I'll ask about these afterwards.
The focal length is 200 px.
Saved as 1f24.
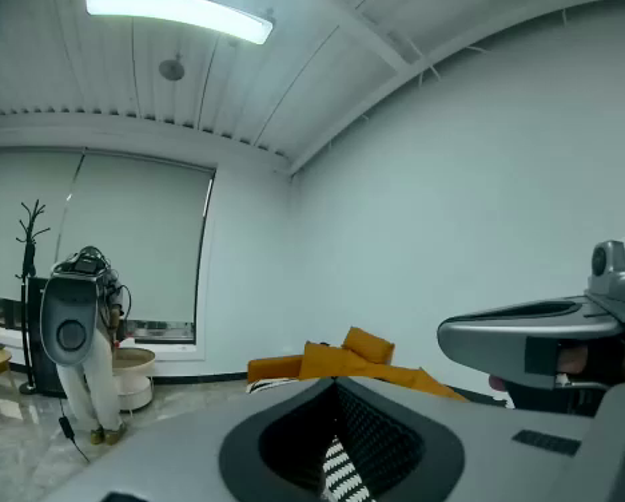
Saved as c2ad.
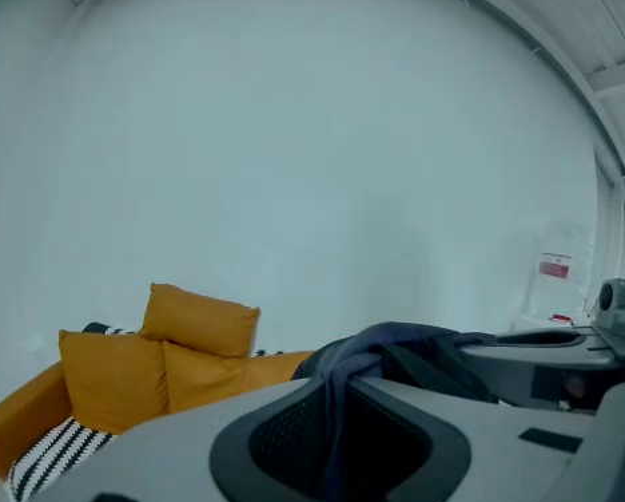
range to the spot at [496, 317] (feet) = 2.2
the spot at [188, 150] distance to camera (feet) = 2.0
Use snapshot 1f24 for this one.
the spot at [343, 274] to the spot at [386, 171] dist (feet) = 2.9
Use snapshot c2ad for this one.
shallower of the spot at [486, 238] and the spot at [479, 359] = spot at [479, 359]
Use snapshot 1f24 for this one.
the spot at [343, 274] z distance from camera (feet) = 5.4
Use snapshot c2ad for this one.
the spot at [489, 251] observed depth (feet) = 2.2
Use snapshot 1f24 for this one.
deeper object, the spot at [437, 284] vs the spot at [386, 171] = spot at [386, 171]
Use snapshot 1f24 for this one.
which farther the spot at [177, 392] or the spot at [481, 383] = spot at [177, 392]
